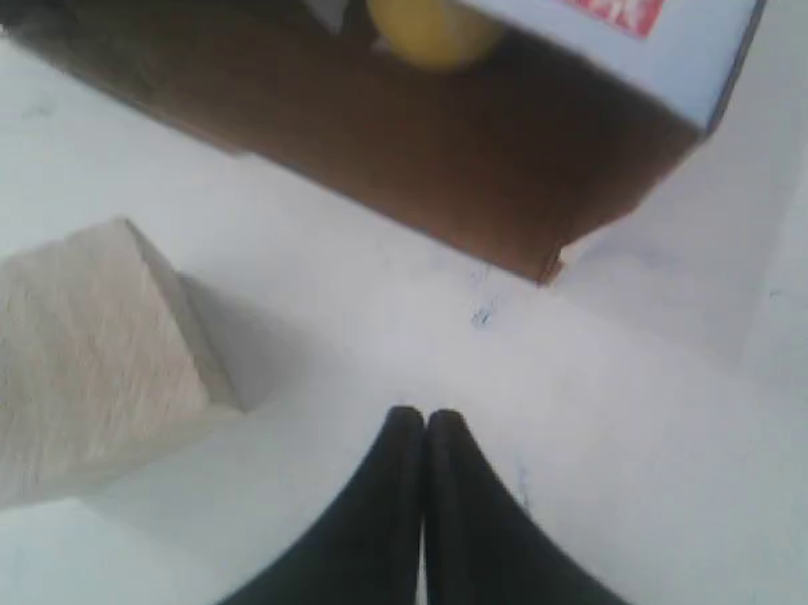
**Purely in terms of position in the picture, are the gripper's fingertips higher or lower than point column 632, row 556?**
Higher.

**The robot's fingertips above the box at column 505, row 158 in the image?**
No.

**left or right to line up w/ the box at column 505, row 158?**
Right.

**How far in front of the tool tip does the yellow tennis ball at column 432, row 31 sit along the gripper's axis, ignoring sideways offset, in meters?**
0.154 meters.

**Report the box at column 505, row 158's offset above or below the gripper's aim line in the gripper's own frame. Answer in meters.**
0.027 meters up.

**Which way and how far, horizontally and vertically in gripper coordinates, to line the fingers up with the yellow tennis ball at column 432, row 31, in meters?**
0.005 meters right / 0.074 meters up.

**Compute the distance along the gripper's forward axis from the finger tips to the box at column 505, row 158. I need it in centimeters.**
16.2 centimeters.

